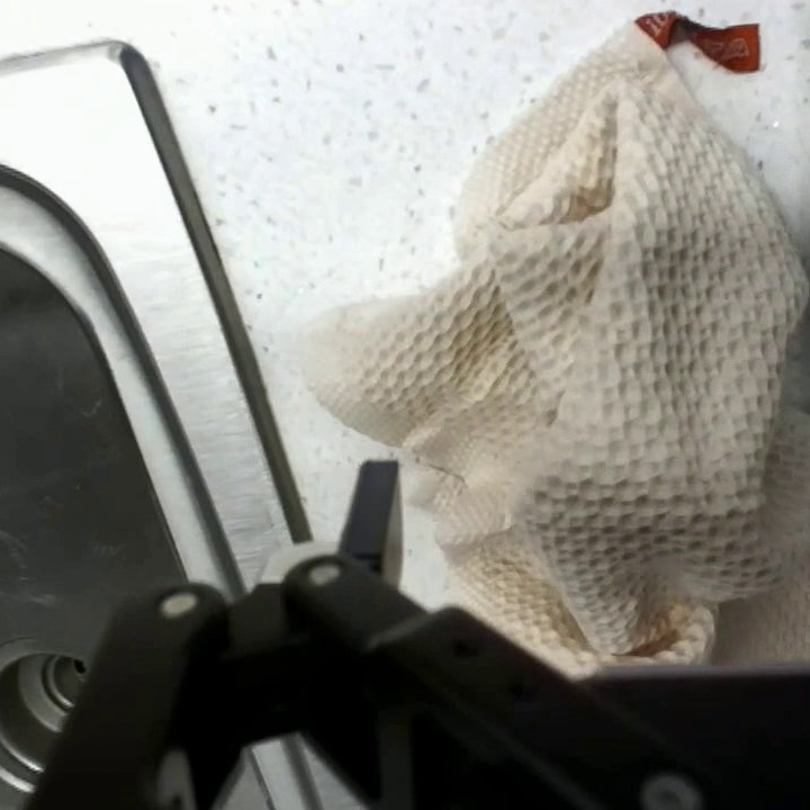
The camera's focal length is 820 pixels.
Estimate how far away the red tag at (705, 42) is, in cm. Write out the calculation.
Real size ≈ 3.3 cm
Edges: (647, 34), (760, 50)
Apparent size = √((760 - 647)² + (50 - 34)²) = 114 px
Depth = focal length · real size / apparent size = 820 · 3.3 / 114 = 23.7 cm
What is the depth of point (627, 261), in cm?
18.0
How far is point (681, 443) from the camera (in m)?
0.184
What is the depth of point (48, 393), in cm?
40.6
